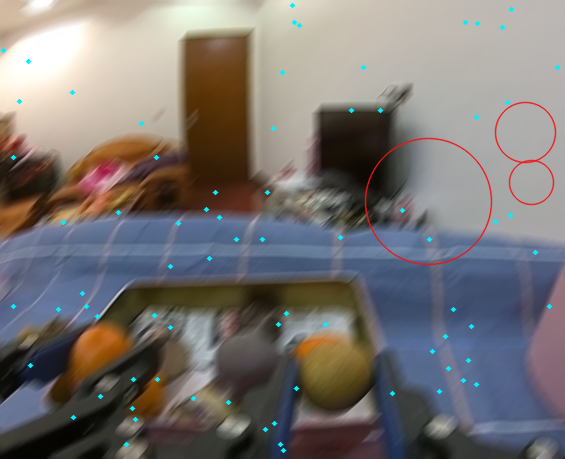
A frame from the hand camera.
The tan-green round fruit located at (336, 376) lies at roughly 98 millimeters from the camera.
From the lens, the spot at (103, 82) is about 3575 millimeters away.
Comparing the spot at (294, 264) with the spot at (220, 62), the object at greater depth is the spot at (220, 62).
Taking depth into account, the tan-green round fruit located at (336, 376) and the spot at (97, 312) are 305 millimeters apart.
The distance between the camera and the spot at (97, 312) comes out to 313 millimeters.
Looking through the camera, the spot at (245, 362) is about 179 millimeters away.
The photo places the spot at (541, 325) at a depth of 201 millimeters.
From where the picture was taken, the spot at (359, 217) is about 1517 millimeters away.
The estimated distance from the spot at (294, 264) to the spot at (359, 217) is 1253 millimeters.
